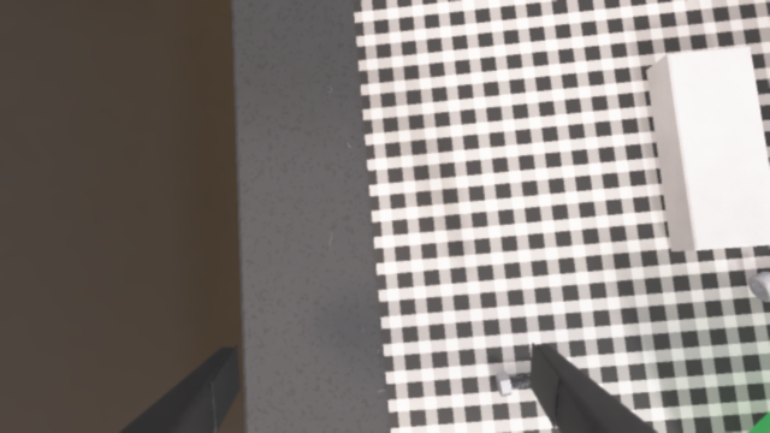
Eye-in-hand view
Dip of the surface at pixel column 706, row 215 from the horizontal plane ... 0°
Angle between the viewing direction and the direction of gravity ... 6°
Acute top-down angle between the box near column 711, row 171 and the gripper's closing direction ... 86°
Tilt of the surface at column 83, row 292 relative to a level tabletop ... 90°
